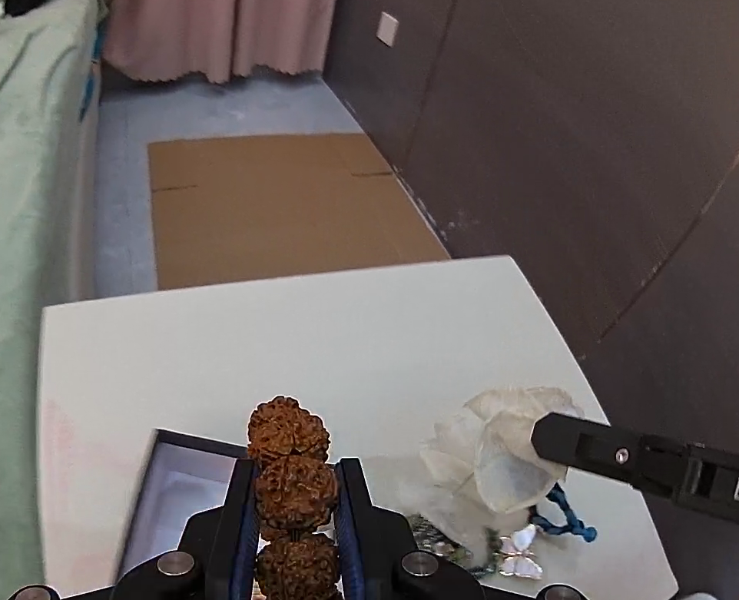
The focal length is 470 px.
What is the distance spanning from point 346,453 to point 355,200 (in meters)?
0.996

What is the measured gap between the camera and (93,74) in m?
0.914

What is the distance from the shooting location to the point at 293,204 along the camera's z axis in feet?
3.818

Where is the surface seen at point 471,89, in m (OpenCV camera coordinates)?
(0.243, -0.477, 0.987)

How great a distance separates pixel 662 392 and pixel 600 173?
37.0 centimetres

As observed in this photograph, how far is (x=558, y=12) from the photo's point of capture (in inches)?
27.97

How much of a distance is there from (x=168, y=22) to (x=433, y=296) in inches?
53.74

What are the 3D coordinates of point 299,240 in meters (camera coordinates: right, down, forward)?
(-0.160, -0.138, 1.084)

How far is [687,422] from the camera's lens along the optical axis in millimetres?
601

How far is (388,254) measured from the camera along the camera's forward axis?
1.120 meters

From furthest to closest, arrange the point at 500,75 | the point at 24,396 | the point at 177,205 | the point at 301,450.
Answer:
the point at 177,205 → the point at 500,75 → the point at 24,396 → the point at 301,450

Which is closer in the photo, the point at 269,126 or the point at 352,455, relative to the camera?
the point at 352,455

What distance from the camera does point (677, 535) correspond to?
595mm

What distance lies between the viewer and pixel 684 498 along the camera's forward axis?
11.0cm

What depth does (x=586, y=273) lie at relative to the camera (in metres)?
0.788

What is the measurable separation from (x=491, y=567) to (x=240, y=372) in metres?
0.222

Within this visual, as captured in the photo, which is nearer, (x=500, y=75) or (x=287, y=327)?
(x=287, y=327)

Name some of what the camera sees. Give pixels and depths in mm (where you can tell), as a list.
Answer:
- open black jewelry box (167, 500): 247 mm
- dark wall (634, 86): 619 mm
- brown rough-bead bracelet (293, 493)
